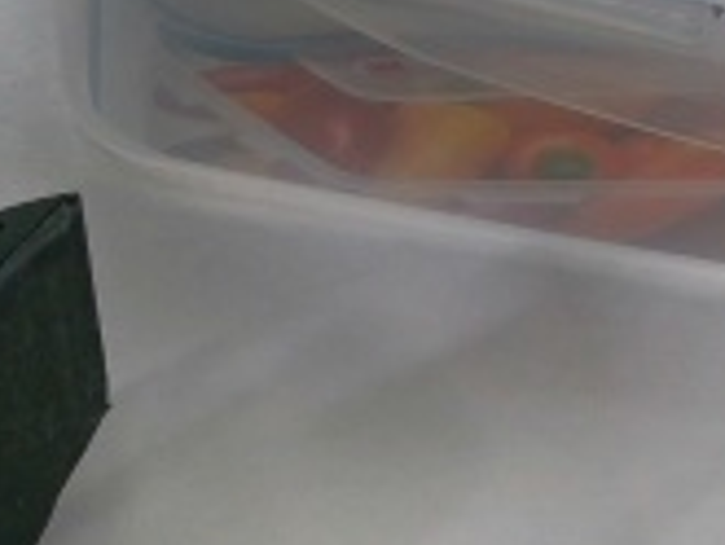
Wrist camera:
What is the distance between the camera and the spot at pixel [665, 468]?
About 128 millimeters.
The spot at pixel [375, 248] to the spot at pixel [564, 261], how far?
About 29 millimeters.
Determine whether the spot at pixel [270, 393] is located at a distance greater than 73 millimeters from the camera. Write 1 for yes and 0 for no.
1
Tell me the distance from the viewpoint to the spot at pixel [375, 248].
About 137 millimeters.
